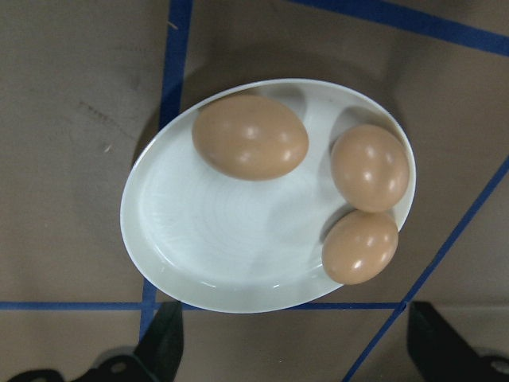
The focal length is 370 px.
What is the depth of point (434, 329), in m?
0.118
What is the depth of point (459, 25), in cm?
19.6
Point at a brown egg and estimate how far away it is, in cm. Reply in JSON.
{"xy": [250, 137], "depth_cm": 17.4}
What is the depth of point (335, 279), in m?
0.255
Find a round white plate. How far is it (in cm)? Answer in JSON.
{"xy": [223, 243], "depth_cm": 25.8}
